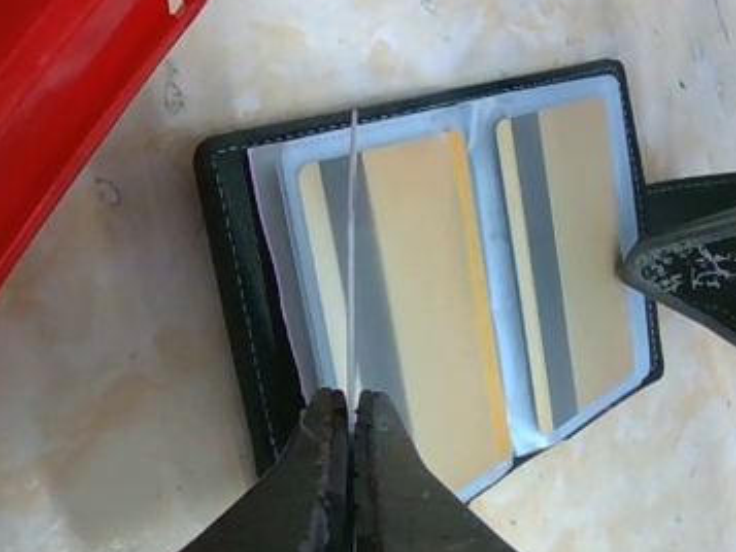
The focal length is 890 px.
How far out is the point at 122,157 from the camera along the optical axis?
0.173m

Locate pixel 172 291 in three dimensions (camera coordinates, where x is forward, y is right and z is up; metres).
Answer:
(0.180, -0.040, -0.003)

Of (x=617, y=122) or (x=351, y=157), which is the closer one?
(x=351, y=157)

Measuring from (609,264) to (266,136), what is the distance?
4.87 inches

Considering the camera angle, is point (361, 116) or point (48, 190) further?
point (361, 116)

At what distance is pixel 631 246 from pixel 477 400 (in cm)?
7.8

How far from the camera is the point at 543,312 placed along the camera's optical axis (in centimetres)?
24.1

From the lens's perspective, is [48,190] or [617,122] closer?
[48,190]

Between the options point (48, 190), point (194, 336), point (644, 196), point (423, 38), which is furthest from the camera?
point (644, 196)

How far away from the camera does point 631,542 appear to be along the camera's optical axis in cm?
29.2

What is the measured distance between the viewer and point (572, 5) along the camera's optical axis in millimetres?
267

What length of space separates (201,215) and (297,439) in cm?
7.9

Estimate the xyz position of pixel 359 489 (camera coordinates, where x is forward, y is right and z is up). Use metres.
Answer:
(0.100, -0.001, -0.024)

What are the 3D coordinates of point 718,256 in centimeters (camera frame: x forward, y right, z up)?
(24.8, 9.7, 0.5)

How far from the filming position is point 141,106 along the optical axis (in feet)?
0.577

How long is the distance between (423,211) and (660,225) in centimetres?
11.8

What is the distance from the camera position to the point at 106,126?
137 mm

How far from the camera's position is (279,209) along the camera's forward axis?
18.1 cm

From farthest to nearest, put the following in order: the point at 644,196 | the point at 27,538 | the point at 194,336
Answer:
the point at 644,196 → the point at 194,336 → the point at 27,538

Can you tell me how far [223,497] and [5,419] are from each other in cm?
5.1

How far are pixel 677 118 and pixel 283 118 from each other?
0.546ft

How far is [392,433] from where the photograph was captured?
0.397 ft

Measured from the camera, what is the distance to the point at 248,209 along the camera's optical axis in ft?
0.586
